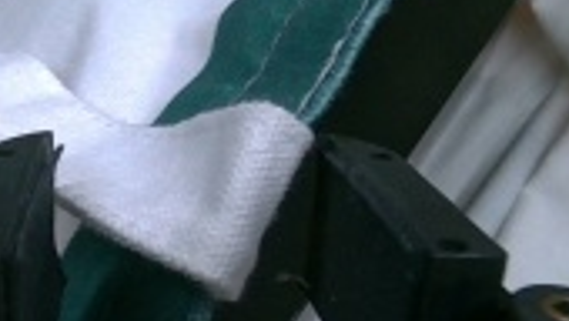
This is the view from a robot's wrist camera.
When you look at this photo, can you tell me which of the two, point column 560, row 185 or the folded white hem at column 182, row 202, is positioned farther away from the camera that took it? Point column 560, row 185.
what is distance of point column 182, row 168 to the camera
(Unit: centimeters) 10.5 cm.
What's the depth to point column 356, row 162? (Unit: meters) 0.100 m.
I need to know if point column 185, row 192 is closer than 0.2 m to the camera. Yes.
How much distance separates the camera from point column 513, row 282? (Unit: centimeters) 22.1 cm.
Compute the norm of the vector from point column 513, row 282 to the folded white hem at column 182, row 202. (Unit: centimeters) 14.5 cm.
